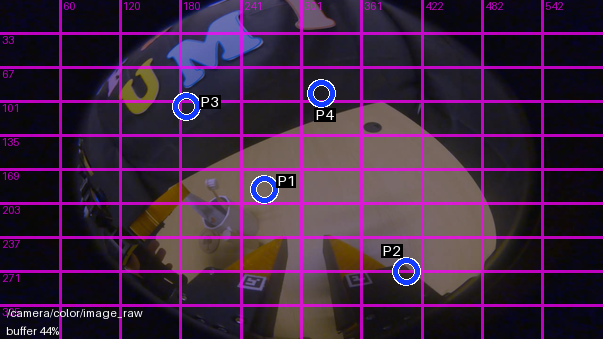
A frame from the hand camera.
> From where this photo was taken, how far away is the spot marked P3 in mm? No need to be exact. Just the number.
457
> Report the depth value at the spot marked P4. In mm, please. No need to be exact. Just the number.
505
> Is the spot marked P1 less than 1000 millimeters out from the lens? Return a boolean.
true
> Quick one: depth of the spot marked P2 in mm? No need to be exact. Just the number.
63
